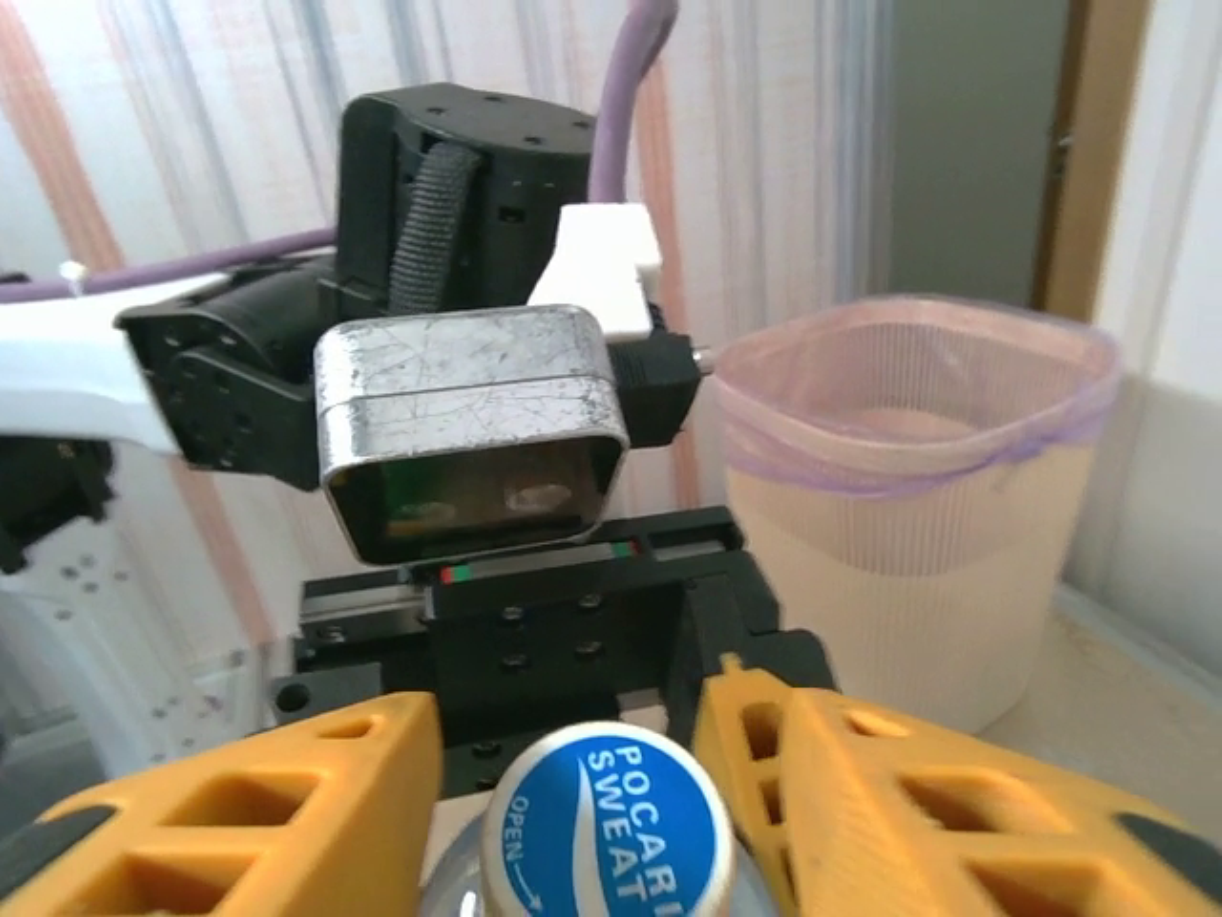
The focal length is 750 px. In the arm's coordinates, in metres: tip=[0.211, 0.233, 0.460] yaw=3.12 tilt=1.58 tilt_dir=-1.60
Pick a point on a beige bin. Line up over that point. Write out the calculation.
Beige bin: pixel (892, 562)
Spot straight below the gripper: (611, 725)
Gap right in the image ~ 0.161 m
Gap up in the image ~ 0.341 m
Image right, in the arm's axes = (cos(yaw), sin(yaw)) = (cos(3.12), sin(3.12)) = (-1.000, 0.022)
Image up, in the arm's axes = (-sin(yaw), cos(yaw)) = (-0.022, -1.000)
Move = gap right * image right + gap up * image up = 0.161 * (-1.000, 0.022) + 0.341 * (-0.022, -1.000) = (-0.169, -0.337) m
Goal = tip + move = (0.211, 0.233) + (-0.169, -0.337) = (0.042, -0.104) m
Distance to move = sqrt((-0.169)**2 + (-0.337)**2) = 0.377 m
Lined up before moving (within 0.02 m)? 0.377 >= 0.02, so no
